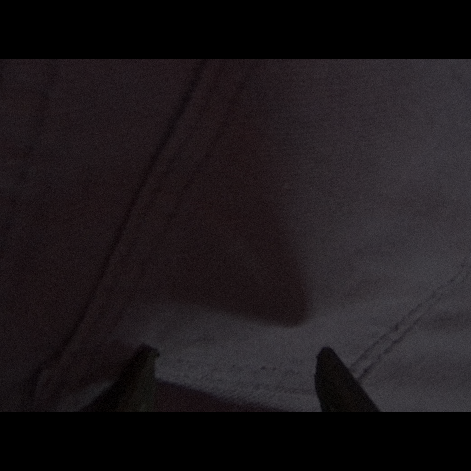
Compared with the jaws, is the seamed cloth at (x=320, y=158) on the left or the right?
Right.

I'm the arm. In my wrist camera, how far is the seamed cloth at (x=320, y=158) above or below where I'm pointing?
Up: 2.1 in.

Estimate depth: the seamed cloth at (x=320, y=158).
3.7 in.

